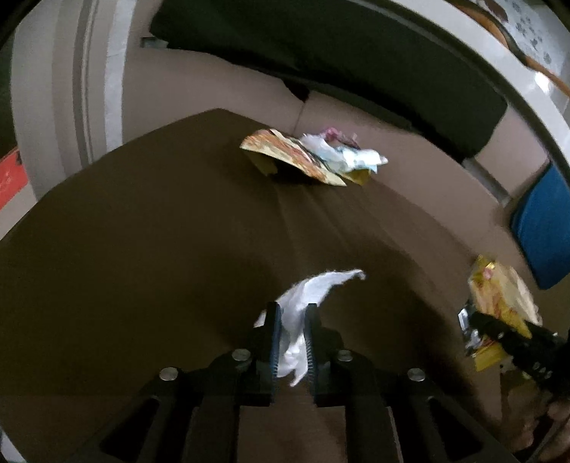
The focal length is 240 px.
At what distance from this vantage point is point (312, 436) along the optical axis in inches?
4.09

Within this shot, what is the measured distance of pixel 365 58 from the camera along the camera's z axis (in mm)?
257

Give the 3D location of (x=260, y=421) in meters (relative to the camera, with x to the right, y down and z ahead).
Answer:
(-0.015, 0.110, 0.104)

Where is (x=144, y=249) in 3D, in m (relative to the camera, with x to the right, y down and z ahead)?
(-0.106, 0.012, 0.155)

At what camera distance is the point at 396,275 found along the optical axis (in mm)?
233

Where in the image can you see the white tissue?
(309, 295)

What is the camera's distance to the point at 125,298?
126 millimetres

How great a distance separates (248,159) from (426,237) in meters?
0.285

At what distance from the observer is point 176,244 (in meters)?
0.169

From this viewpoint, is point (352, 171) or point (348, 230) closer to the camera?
point (348, 230)

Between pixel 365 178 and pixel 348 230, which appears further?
pixel 365 178

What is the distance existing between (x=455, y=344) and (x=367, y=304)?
5.30 inches

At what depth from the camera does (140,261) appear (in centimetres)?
14.8

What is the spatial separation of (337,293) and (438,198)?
31.4 cm

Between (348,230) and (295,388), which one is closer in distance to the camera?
(295,388)

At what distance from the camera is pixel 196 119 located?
330mm

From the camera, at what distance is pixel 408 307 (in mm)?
207

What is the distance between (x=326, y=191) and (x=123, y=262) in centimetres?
24.0
